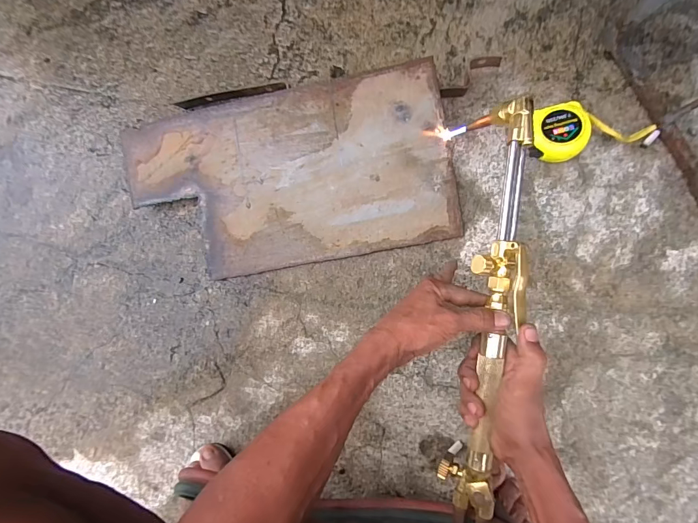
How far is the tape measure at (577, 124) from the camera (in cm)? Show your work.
Edge pixels: (530, 154), (658, 129)
Real size ≈ 17.9 cm
Size in the image = √((658 − 530)² + (154 − 129)²) = 130 px
Focal length ≈ 370 px
Distance = focal length × real size / size in the image = 370 × 17.9 / 130 = 50.9 cm
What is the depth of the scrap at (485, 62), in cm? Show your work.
Edge pixels: (469, 64), (501, 61)
Real size ≈ 4.6 cm
Size in the image = √((501 − 469)² + (64 − 61)²) = 32 px
Distance = focal length × real size / size in the image = 370 × 4.6 / 32 = 53.2 cm
